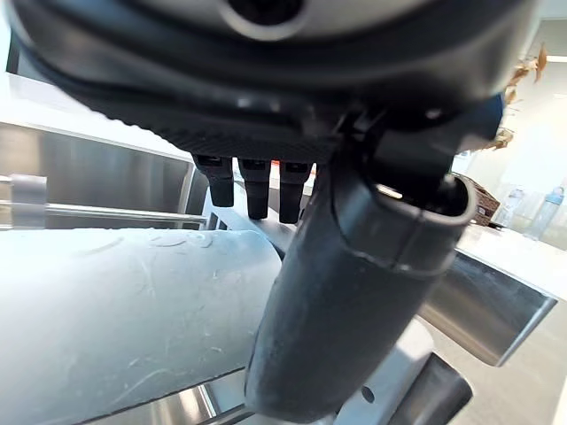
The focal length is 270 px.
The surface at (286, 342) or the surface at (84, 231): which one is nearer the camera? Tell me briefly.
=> That's the surface at (286, 342).
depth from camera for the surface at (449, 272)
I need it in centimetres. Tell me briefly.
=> I'd say 12.5 cm.
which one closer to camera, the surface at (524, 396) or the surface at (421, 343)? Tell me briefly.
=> the surface at (421, 343)
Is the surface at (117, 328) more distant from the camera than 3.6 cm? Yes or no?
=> Yes
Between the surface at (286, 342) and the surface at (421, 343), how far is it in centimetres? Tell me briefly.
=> It comes to 4.3 cm.
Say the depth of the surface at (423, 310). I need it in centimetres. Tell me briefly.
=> It's 12.6 cm away.
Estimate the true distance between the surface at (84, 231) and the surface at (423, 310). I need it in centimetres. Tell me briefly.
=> roughly 14.0 cm
